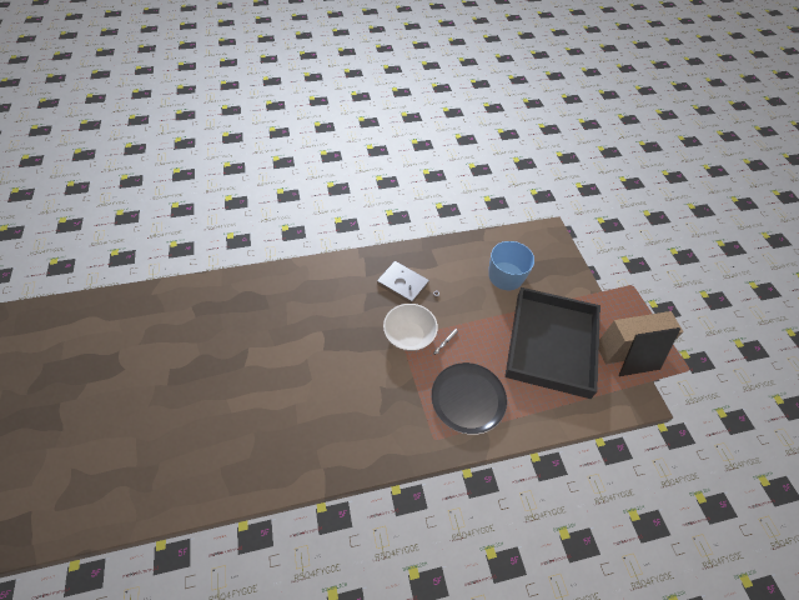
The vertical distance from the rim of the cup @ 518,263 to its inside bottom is 6.7 cm.
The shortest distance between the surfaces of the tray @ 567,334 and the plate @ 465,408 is 1.8 cm.
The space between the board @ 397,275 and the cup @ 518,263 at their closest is 13.9 cm.
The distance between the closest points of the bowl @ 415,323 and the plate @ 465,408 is 5.8 cm.
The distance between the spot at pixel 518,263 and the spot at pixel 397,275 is 28.7 cm.
